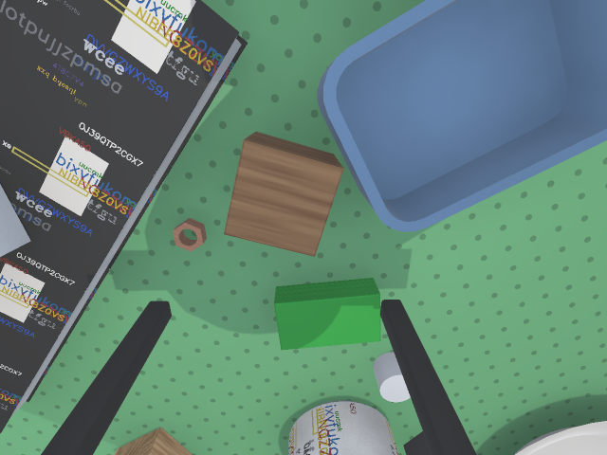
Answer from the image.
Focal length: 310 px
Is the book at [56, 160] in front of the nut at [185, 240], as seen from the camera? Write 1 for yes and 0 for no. 1
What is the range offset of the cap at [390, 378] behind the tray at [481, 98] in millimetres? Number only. 38
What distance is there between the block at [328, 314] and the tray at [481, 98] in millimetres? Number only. 116
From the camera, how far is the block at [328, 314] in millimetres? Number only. 152
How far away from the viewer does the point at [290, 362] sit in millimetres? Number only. 184
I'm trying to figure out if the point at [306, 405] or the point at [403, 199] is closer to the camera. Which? point at [403, 199]
